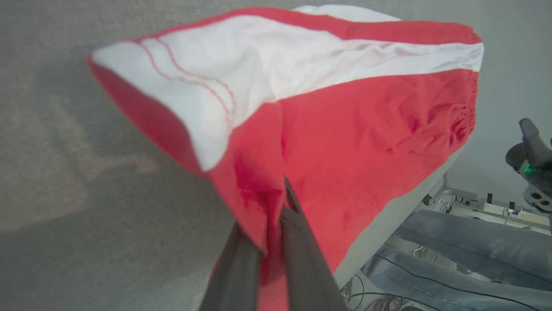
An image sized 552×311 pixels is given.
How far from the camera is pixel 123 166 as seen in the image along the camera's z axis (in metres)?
0.112

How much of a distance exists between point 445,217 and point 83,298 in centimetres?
105.2

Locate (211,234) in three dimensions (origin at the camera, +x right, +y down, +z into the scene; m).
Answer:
(-0.043, 0.059, 0.145)

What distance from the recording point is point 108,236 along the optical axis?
111 millimetres

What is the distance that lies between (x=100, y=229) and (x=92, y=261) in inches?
0.70

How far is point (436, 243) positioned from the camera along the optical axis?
0.789 m

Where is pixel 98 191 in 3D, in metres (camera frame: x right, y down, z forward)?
(-0.090, 0.022, 0.107)

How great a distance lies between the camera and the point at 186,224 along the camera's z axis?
0.441ft

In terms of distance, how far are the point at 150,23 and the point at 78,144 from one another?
0.072 metres

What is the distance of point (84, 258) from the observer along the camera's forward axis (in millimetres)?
106

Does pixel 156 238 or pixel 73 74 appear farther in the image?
pixel 156 238

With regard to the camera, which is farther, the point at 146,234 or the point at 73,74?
the point at 146,234

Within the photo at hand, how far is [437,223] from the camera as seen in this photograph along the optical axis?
2.631ft

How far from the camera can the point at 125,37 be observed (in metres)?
0.106

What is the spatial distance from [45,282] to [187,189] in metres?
0.081

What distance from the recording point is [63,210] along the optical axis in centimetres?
10.0

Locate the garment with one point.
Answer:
(366, 130)

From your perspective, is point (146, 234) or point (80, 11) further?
point (146, 234)
